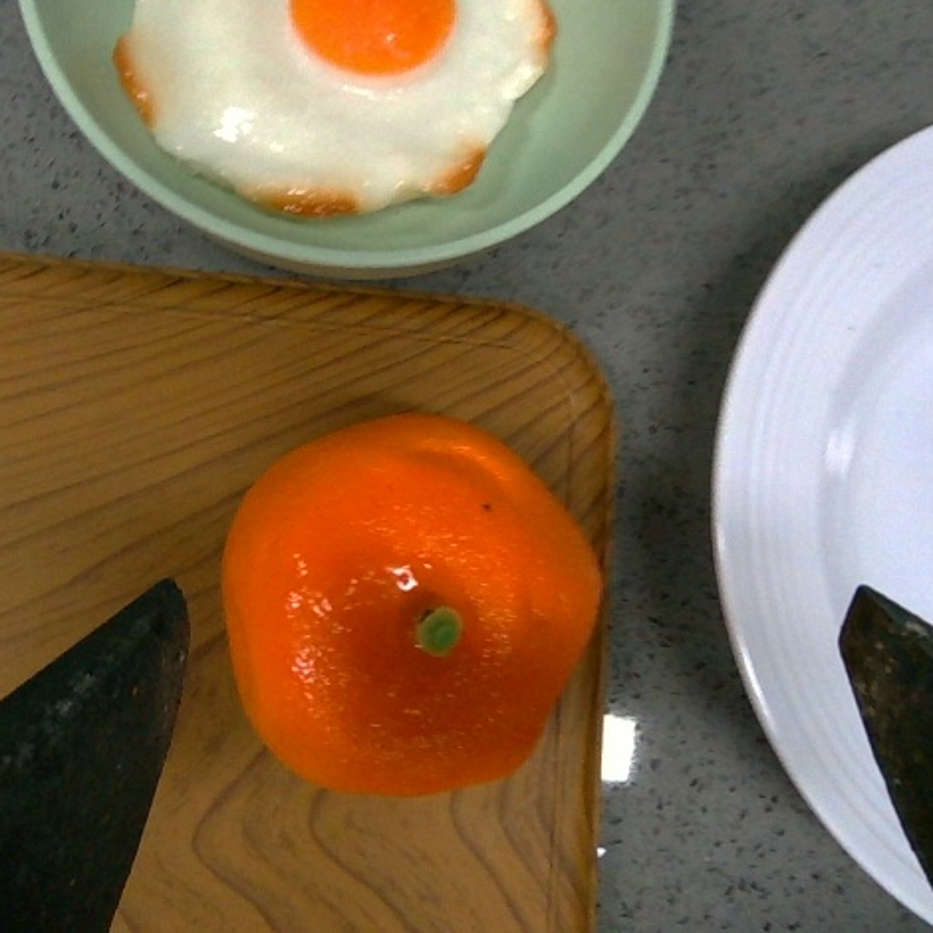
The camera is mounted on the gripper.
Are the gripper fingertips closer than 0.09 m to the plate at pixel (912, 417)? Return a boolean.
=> False
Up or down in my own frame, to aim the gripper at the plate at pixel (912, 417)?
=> The gripper should go down.
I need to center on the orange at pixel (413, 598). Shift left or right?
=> Left, no doubt.
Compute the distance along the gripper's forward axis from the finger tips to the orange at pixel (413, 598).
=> The orange at pixel (413, 598): 2.5 cm.
